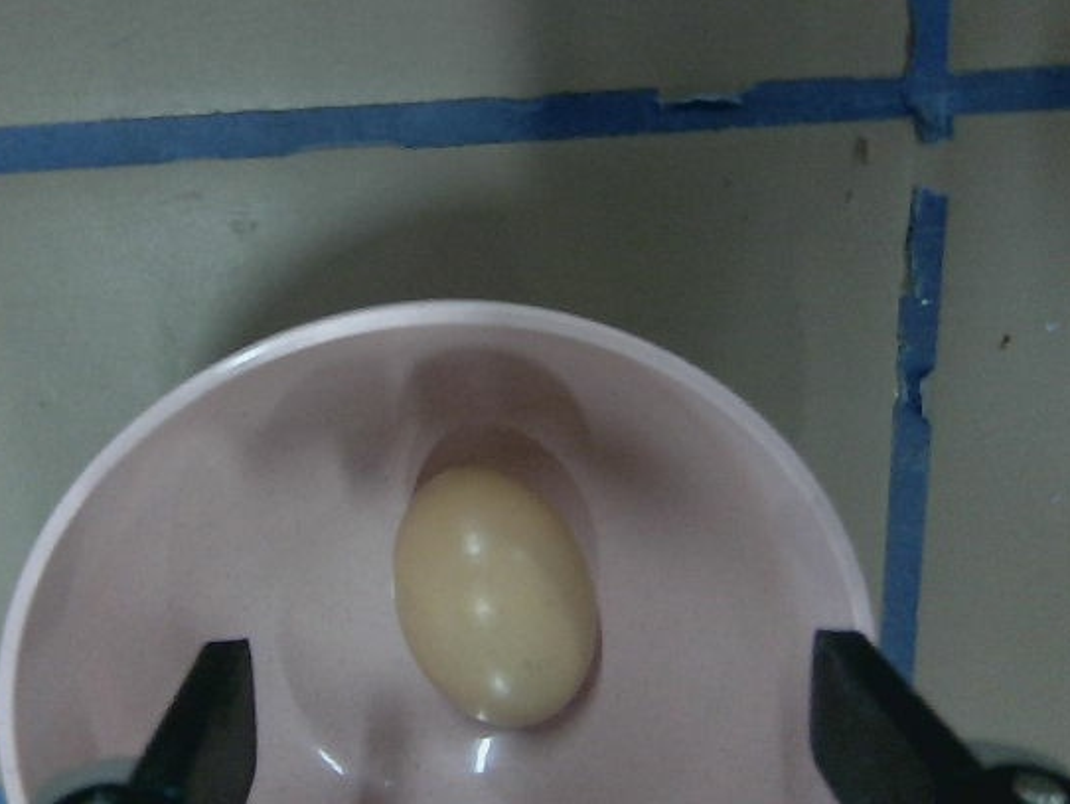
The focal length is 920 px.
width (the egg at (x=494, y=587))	1.6 inches
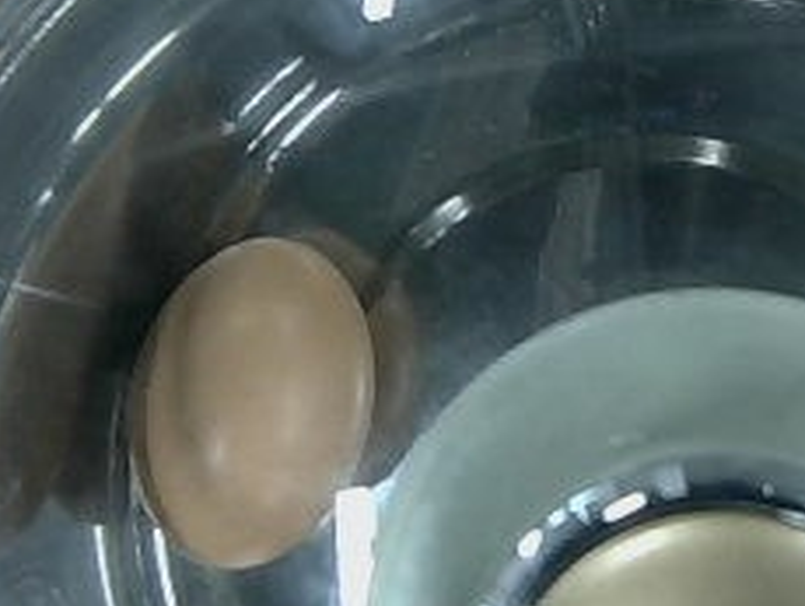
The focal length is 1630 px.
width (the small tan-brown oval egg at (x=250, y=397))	1.6 inches
